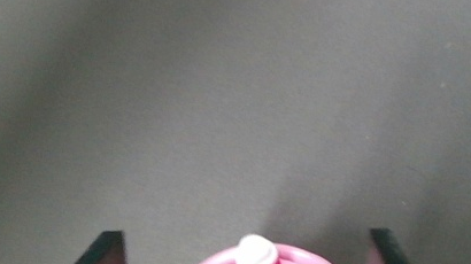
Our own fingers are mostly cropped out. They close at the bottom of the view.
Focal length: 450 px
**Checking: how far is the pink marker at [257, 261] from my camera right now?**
6.1 in

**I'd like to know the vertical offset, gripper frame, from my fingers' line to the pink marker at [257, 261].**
0.2 in up

